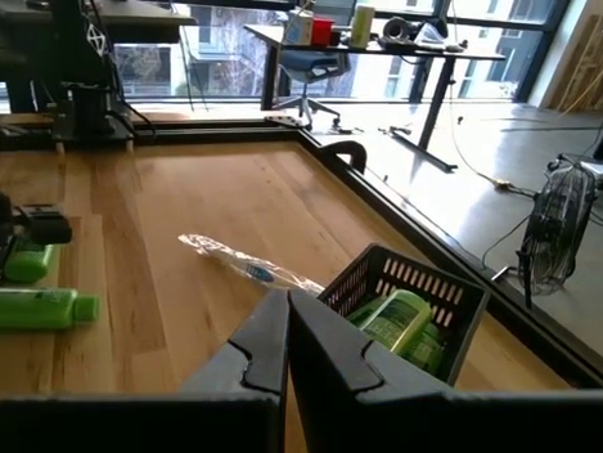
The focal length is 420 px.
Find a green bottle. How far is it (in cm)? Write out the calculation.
Pixel: (31, 256)
Edge pixels: (8, 257), (48, 266)
Span in pixels = √((48 − 8)² + (266 − 257)²) = 41 px
Actual span ≈ 3.9 cm
Distance = focal length × actual span ÷ span in pixels = 420 × 3.9 ÷ 41 = 40.0 cm
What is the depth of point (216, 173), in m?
0.639
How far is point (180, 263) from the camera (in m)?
0.442
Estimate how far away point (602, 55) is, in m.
4.365
